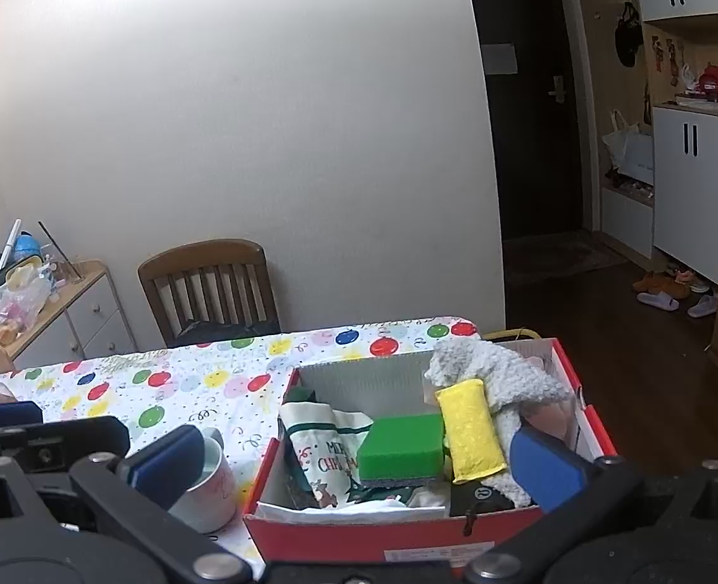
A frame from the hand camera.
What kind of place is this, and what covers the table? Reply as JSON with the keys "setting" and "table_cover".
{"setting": "room in a home", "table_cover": "white tablecloth with colourful balloon-like spots"}
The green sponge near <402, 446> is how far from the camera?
1.2 feet
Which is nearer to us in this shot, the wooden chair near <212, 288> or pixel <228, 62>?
Pixel <228, 62>
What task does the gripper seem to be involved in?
Packing or unpacking a box of items
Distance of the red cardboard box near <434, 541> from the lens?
1.0 feet
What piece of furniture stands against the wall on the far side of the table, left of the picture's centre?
A wooden chair
